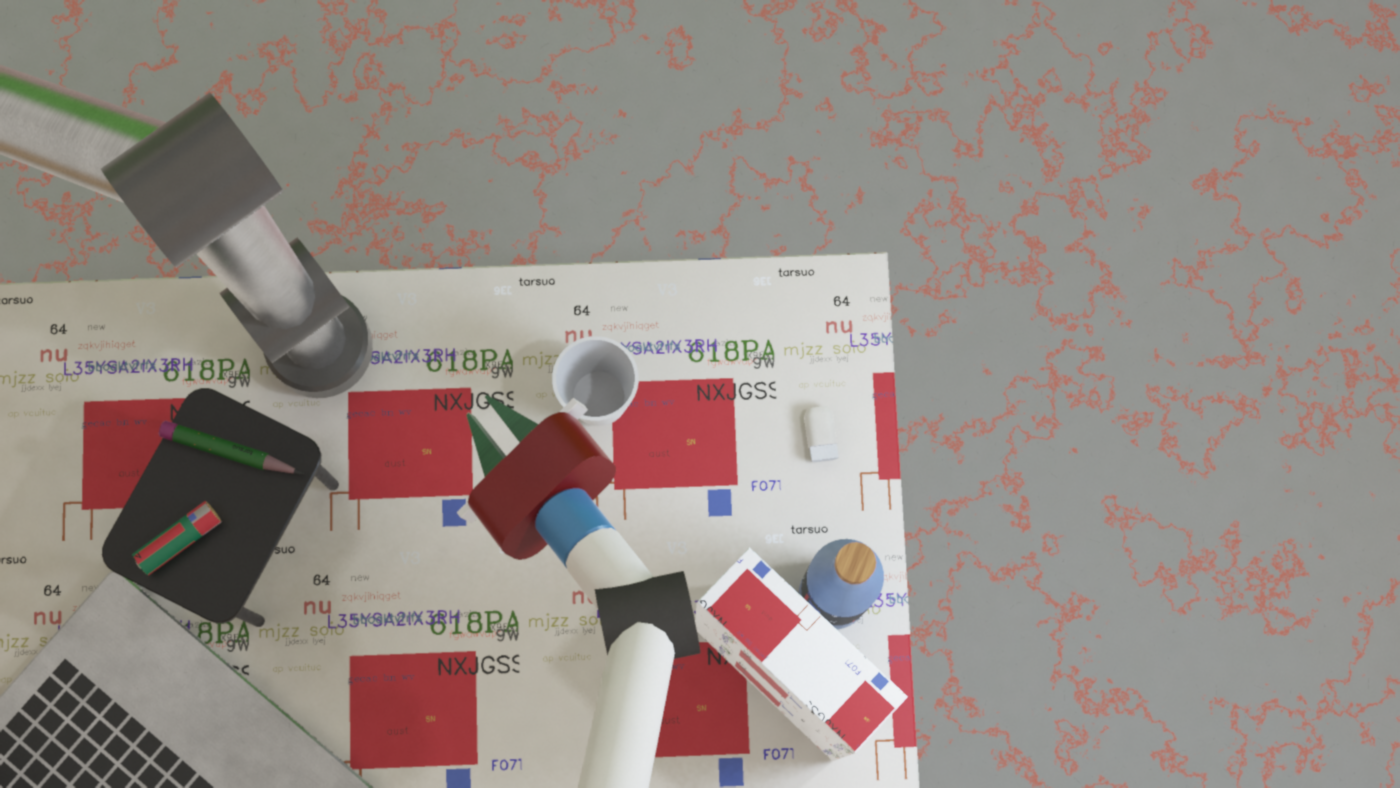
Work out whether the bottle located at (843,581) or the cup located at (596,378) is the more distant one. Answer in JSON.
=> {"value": "cup"}
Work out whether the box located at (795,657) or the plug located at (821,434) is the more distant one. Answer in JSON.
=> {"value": "plug"}
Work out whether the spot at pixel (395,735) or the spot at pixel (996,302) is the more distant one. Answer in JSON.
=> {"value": "spot at pixel (996,302)"}
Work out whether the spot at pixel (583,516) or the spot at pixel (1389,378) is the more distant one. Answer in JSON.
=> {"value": "spot at pixel (1389,378)"}
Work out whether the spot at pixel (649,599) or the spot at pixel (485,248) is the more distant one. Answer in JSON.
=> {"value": "spot at pixel (485,248)"}
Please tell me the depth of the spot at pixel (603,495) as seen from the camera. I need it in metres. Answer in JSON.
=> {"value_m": 1.79}
